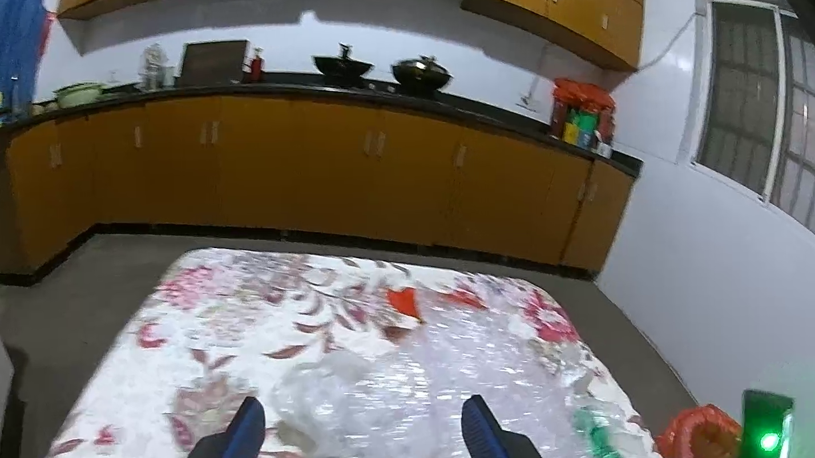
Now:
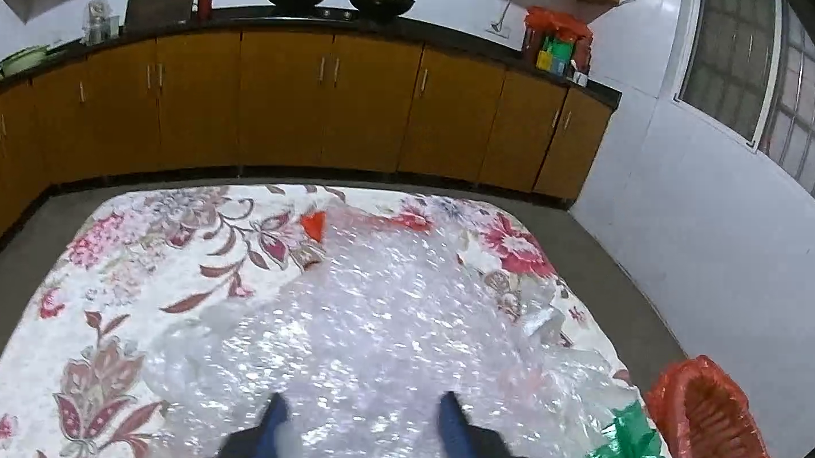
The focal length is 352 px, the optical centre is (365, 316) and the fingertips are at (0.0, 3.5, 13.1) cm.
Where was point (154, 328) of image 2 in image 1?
[262, 369]
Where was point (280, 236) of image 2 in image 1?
[359, 304]
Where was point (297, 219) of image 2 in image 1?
[373, 291]
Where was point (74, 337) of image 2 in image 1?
[181, 368]
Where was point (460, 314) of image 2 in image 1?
[515, 370]
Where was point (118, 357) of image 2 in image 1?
[229, 389]
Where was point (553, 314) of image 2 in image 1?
[585, 372]
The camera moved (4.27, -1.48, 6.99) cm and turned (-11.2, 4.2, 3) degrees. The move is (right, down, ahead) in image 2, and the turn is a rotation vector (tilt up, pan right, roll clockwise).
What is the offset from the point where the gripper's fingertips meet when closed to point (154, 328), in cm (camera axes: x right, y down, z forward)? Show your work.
In image 1: (262, 369)
Lens distortion: too large to triangulate
Estimated depth ≈ 22.4 cm
Right of the camera ≈ -15.4 cm
Down from the camera ≈ 0.9 cm
Offset = (right, down, depth) - fingertips = (-15.4, 0.9, 22.4) - (0.0, 3.5, 13.1) = (-15.4, -2.6, 9.3) cm
Between the fingers? no
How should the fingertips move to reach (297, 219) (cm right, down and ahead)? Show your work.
In image 1: (373, 291)
Lens distortion: small
Without the rotation = (373, 291) rotated by (11.2, -4.2, -3) degrees = (344, 220)
Shift in x = 344 - 297 = 47 px
Pixels from centre = 344 - 365 = -21 px
Depth = (focal length * move right - pixels from centre * move ahead) / shift = (352 * 4.27 - (-21) * 6.99) / 47 = (1503.04 - (-146.79)) / 47 = 1649.83 / 47 = 35.1 cm
Right of the camera ≈ -7.0 cm
Down from the camera ≈ -10.0 cm
Offset = (right, down, depth) - fingertips = (-7.0, -10.0, 35.1) - (0.0, 3.5, 13.1) = (-7.0, -13.5, 22.0) cm
Between the fingers? no
